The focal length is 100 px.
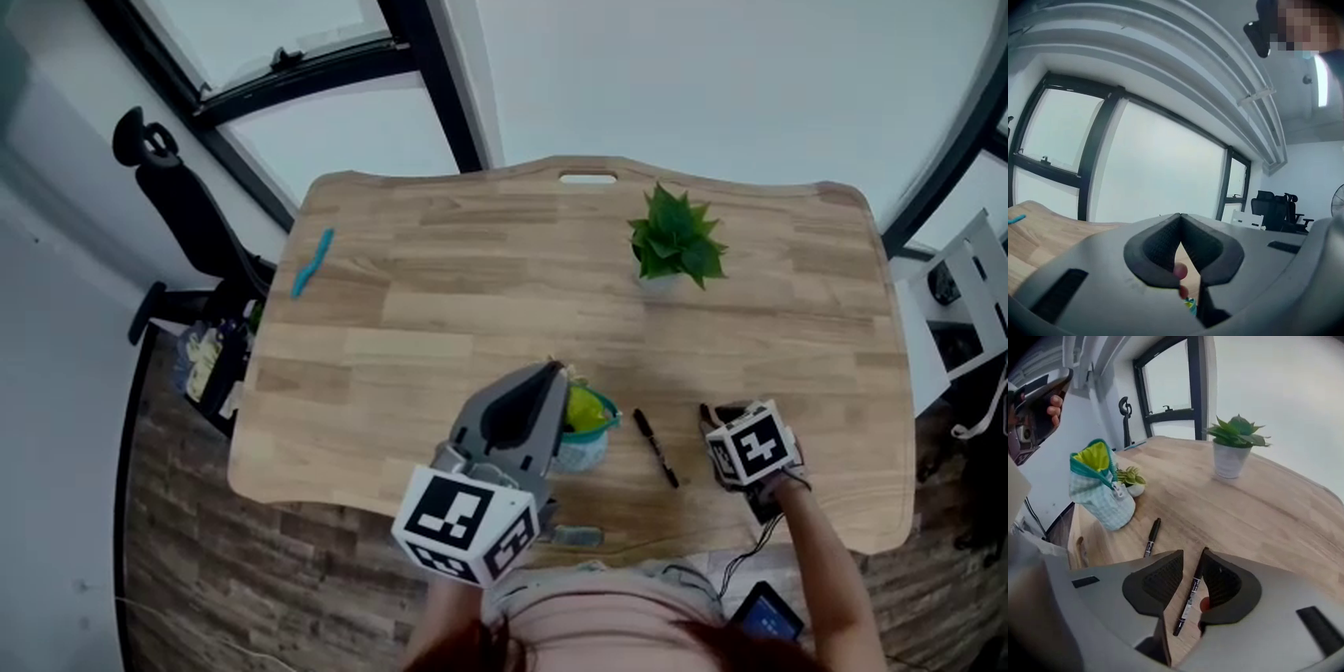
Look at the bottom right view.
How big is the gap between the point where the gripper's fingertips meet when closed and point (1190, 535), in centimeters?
6.7

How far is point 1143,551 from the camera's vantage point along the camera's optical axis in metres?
0.170

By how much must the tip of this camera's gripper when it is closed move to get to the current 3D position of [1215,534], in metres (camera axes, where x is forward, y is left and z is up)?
(0.055, -0.059, -0.003)

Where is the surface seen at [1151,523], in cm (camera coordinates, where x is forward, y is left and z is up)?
(20.7, 5.2, -4.0)

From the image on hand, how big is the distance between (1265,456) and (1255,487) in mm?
642

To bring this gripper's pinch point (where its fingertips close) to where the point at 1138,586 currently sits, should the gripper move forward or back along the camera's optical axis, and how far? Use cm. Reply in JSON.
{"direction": "back", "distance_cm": 5.7}

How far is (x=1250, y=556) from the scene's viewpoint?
12.1 centimetres

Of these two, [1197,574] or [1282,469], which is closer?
[1197,574]

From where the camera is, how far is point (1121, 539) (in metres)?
0.195

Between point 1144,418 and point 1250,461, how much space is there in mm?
1512

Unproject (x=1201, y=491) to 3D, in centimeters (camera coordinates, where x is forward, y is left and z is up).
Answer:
(23.7, -6.2, 3.0)

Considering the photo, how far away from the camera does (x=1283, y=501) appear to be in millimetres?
160

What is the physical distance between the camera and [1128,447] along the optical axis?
2.218 feet

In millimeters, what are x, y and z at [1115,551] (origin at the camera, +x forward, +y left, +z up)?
(180, 125, -95)

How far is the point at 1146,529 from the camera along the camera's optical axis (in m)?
0.200

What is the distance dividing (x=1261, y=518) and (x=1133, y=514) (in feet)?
0.935

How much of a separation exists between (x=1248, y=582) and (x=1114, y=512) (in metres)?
0.213

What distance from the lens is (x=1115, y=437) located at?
1.527 meters

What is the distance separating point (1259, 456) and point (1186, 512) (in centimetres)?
41.4

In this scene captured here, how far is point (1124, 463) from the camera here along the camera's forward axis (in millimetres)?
483

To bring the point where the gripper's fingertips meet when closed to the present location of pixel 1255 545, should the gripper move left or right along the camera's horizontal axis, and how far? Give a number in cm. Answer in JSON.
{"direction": "right", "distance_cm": 12.1}

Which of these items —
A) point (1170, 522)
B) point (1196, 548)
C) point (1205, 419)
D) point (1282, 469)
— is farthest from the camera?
point (1205, 419)

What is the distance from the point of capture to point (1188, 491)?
246 mm

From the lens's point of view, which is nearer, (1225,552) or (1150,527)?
(1225,552)

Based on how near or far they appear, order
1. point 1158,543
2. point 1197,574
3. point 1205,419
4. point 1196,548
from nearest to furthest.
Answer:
point 1197,574 < point 1196,548 < point 1158,543 < point 1205,419

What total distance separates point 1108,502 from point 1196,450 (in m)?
0.412

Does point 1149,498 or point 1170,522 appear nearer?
point 1170,522
